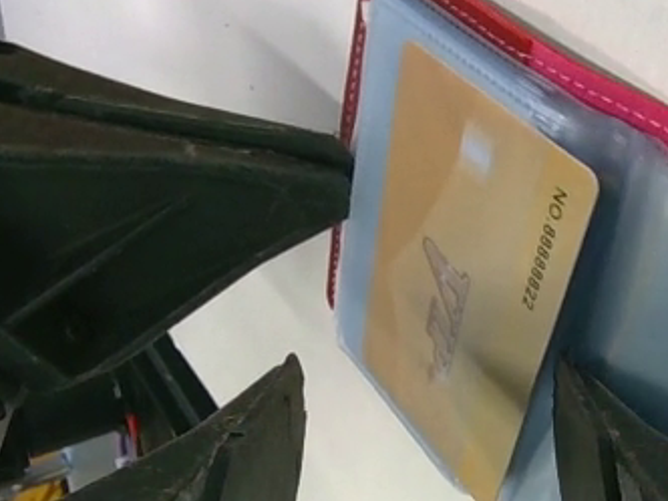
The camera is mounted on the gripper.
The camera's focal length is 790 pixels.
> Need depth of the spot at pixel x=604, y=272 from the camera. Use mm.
126 millimeters
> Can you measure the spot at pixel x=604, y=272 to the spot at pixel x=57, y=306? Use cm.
12.3 centimeters
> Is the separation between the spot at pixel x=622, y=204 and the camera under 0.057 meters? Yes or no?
no
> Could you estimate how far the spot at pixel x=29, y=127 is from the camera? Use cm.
16.4 centimeters
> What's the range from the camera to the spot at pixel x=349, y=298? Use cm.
19.9 centimeters
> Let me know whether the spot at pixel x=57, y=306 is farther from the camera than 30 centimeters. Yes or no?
no
